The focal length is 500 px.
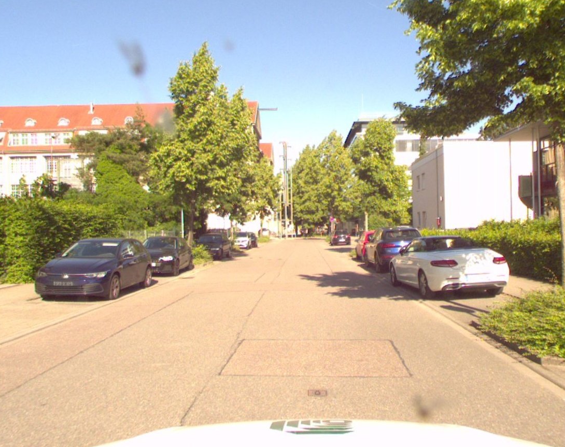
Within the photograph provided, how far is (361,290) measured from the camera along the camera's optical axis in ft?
43.1

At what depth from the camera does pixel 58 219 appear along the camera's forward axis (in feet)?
56.8

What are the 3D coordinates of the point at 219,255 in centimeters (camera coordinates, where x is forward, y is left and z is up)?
(2757, 339, -173)

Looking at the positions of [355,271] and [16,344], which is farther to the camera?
[355,271]

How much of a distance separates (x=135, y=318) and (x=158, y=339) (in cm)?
238

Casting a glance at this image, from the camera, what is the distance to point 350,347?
260 inches

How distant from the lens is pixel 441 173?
135ft

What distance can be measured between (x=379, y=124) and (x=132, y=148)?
750 inches

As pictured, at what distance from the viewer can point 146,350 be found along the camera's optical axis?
6778 mm

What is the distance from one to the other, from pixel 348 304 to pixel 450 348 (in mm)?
4138

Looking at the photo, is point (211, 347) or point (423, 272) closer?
point (211, 347)

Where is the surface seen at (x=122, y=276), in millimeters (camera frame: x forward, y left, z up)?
(12700, 3956, -1301)

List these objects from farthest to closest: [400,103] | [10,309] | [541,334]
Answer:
1. [10,309]
2. [400,103]
3. [541,334]

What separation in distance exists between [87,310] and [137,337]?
11.8ft

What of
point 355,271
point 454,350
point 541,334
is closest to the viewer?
point 541,334

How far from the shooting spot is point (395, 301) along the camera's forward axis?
435 inches

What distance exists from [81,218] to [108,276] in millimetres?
8072

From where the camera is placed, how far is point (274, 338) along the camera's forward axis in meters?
7.27

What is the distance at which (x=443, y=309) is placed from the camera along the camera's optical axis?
9.59 meters

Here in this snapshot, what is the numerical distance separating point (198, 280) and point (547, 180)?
20.5 metres

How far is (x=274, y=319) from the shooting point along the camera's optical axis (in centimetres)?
890

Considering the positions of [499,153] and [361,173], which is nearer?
[361,173]

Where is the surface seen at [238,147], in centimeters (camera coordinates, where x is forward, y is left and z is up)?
(2358, 199, 348)
